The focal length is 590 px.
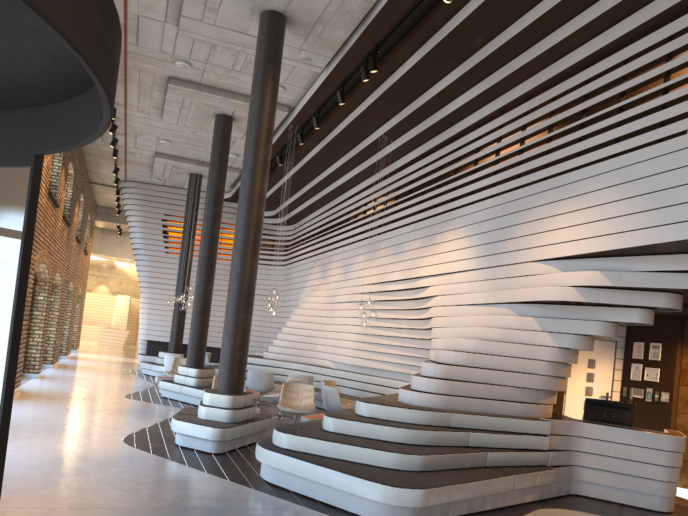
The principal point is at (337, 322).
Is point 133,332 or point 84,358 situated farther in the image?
point 133,332

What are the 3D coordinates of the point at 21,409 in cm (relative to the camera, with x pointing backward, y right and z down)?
(-910, -484, 134)

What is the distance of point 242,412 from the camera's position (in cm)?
797

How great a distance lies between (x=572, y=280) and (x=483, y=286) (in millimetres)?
1826

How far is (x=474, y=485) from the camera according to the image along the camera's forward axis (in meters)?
5.76

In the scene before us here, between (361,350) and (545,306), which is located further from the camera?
(361,350)

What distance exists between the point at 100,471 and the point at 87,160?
47.0 ft

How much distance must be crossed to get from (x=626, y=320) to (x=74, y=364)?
15.9m

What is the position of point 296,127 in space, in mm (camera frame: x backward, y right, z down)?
(-12324, -842, -4052)

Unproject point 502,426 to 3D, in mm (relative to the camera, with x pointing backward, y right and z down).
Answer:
(-6918, 1928, 1225)

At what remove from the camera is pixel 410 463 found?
585 centimetres

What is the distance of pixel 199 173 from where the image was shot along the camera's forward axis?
56.6 ft

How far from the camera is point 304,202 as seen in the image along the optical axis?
58.2ft

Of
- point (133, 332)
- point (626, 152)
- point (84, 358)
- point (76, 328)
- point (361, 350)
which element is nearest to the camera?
point (626, 152)

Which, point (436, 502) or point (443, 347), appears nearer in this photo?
point (436, 502)

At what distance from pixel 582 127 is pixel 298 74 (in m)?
5.23

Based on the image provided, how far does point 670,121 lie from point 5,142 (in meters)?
5.96

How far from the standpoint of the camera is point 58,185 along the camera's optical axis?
515 inches

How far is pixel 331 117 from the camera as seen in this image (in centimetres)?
1171

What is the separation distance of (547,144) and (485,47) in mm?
1621

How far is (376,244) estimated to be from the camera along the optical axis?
1267cm

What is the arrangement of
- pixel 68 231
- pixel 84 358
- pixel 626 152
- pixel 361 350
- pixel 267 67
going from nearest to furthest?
1. pixel 626 152
2. pixel 267 67
3. pixel 361 350
4. pixel 68 231
5. pixel 84 358

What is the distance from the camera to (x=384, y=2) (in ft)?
25.0
